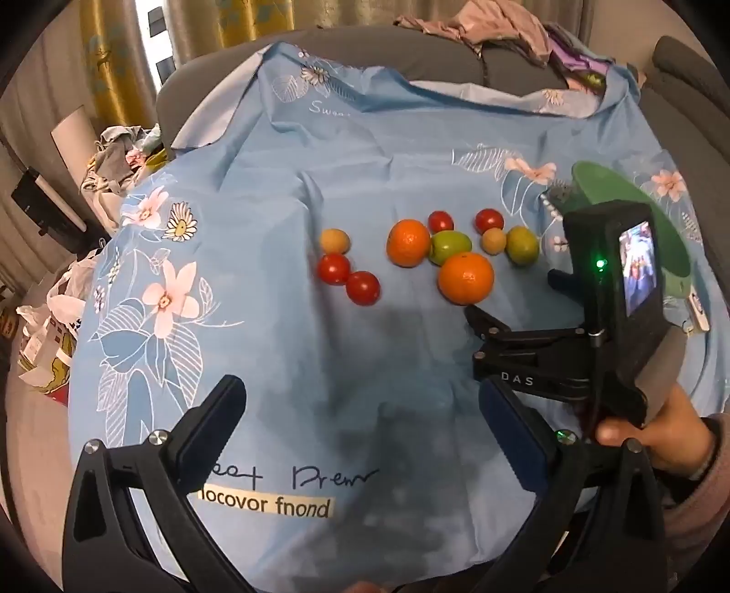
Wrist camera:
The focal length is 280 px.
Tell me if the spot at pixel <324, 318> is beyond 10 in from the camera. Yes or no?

no

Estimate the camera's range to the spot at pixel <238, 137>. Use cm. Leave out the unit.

38.3

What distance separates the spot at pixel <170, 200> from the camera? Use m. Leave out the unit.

0.289

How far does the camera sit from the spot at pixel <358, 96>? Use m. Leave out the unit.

0.435

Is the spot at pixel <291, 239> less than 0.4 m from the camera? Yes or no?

yes

